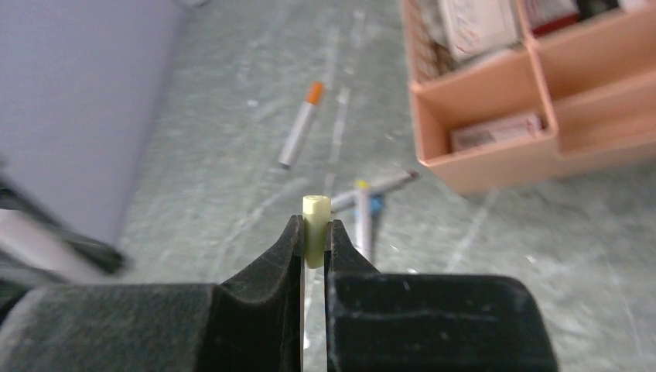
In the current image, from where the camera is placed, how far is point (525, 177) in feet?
0.86

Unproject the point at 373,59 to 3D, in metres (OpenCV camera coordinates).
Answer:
(0.048, -0.153, 0.411)

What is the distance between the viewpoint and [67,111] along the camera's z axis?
61.8cm

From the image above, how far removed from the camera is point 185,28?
0.77m

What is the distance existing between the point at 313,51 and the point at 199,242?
0.33 meters

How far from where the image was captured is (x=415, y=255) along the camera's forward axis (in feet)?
1.03

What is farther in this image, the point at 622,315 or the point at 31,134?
the point at 31,134

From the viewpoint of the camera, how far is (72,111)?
2.045 ft

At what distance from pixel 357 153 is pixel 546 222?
0.20 metres

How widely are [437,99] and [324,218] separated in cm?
17.4

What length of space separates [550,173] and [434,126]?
0.312 feet

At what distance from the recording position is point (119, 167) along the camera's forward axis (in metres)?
0.69

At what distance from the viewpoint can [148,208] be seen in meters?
0.64

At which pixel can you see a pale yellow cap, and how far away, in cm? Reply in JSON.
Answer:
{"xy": [315, 211], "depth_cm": 13.7}

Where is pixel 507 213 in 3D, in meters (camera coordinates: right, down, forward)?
(0.145, 0.024, 0.279)

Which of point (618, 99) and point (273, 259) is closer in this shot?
point (273, 259)

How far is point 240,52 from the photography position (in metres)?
0.60
